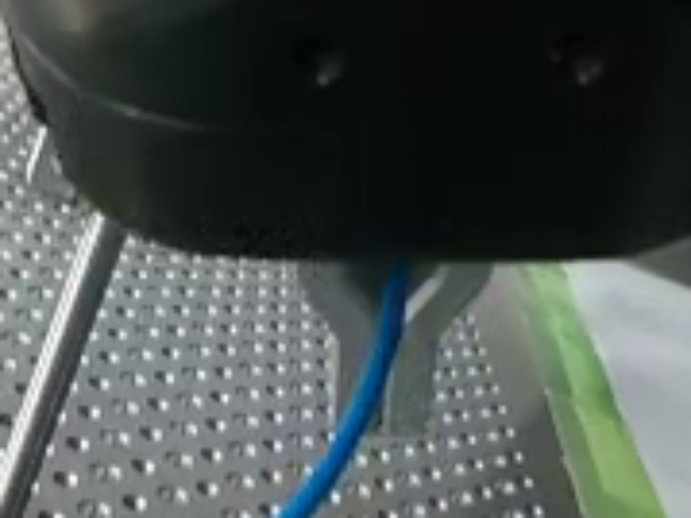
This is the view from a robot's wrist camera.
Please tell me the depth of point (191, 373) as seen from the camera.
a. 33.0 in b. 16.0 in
b. 16.0 in
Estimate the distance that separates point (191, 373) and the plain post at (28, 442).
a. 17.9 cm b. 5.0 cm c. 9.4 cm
a. 17.9 cm
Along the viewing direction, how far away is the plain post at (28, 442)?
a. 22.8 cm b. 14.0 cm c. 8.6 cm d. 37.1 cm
a. 22.8 cm
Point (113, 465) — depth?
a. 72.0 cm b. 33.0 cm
b. 33.0 cm
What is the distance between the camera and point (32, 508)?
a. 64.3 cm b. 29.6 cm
b. 29.6 cm
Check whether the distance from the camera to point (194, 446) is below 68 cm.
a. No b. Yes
b. Yes
